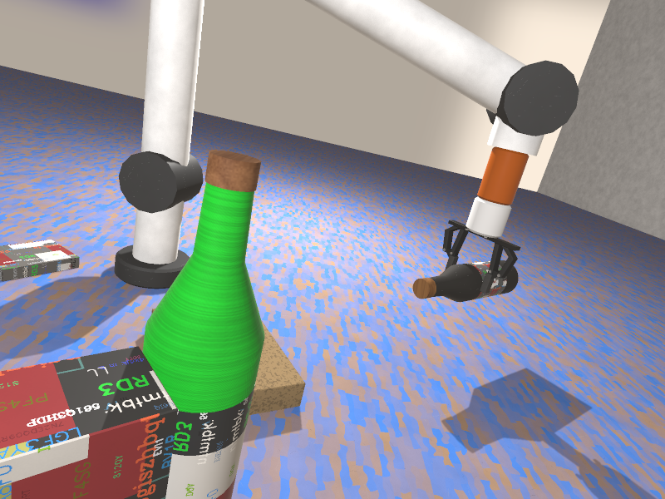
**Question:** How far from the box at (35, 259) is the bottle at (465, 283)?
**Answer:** 66.3 centimeters

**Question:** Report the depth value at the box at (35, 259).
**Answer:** 66.2 centimeters

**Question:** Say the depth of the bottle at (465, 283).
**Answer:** 65.2 centimeters

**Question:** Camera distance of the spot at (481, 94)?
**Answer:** 59.1 centimeters

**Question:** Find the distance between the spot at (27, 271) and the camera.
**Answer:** 64.5 centimeters

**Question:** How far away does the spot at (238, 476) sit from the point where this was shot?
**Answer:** 40.3 centimeters

